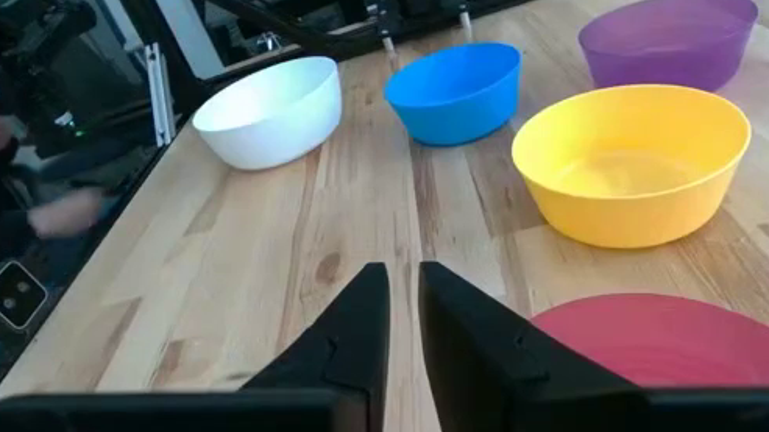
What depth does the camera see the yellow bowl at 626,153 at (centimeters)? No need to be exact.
34 cm
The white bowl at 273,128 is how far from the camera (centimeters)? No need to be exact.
48 cm
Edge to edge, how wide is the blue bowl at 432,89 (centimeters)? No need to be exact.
10 cm
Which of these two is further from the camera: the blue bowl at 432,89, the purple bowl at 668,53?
The blue bowl
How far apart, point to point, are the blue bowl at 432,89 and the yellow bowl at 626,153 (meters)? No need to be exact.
0.20 m
